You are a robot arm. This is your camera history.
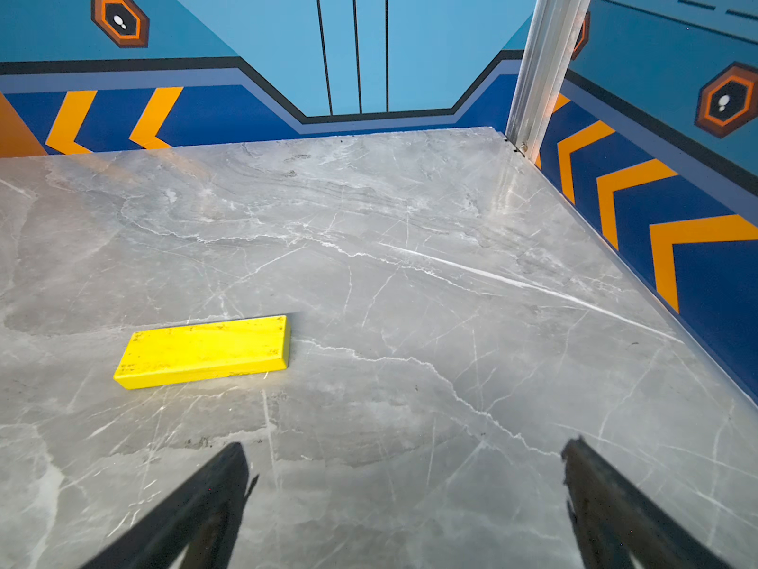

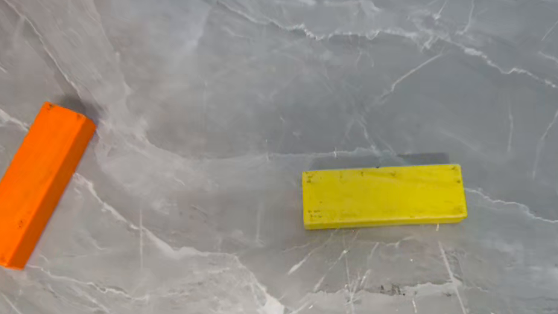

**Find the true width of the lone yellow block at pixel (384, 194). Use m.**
0.031 m

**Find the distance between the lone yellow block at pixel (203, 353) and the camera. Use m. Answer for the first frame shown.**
0.187 m

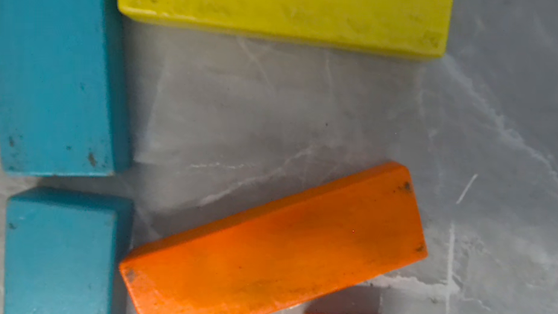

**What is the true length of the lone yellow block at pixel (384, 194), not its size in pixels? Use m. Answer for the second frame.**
0.089 m

